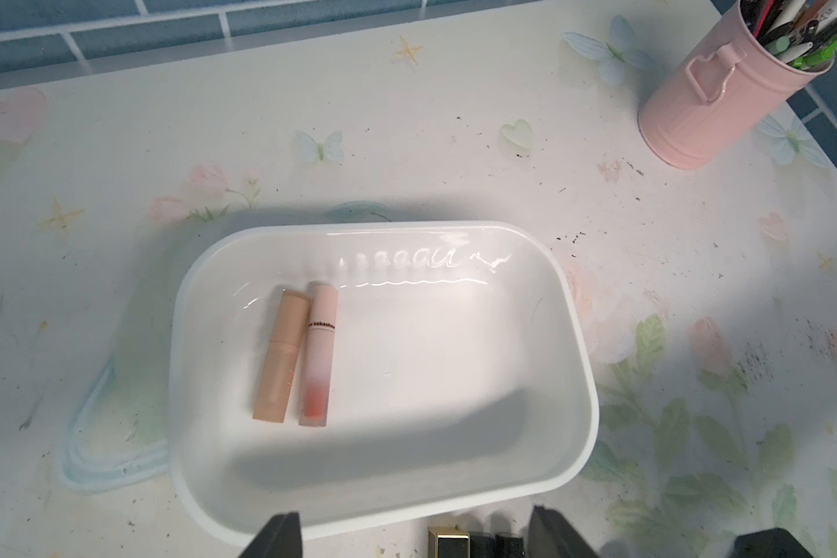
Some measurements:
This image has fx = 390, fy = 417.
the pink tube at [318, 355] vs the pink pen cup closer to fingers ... the pink tube
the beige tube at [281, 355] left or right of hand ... left
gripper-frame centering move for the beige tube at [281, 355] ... 0.089 meters left and 0.063 meters down
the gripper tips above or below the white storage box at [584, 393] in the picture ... below
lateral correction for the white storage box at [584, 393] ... right
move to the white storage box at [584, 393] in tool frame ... 0.110 meters right, 0.078 meters down and 0.136 meters forward
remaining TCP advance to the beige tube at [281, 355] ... 0.155 meters
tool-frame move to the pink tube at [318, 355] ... 0.066 meters left, 0.066 meters down and 0.160 meters forward
